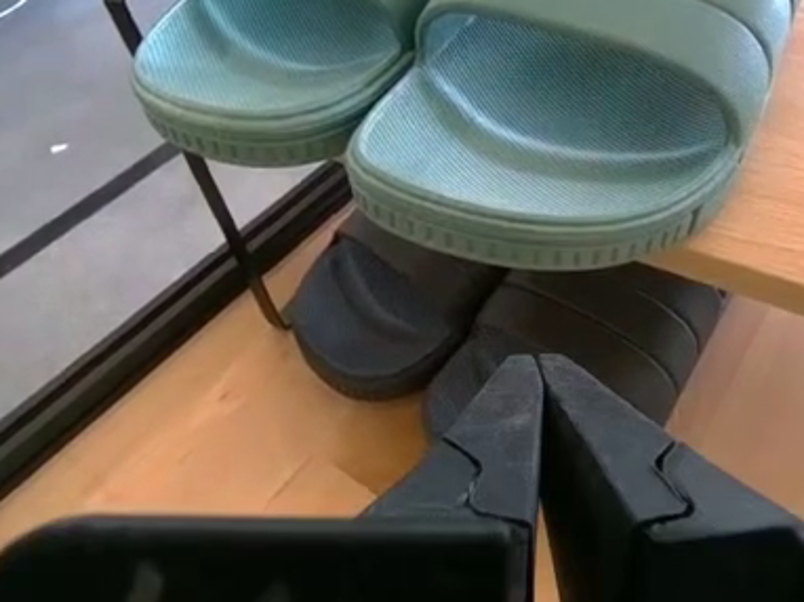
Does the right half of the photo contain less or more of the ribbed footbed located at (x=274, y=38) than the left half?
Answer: less
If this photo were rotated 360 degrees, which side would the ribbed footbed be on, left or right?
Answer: left
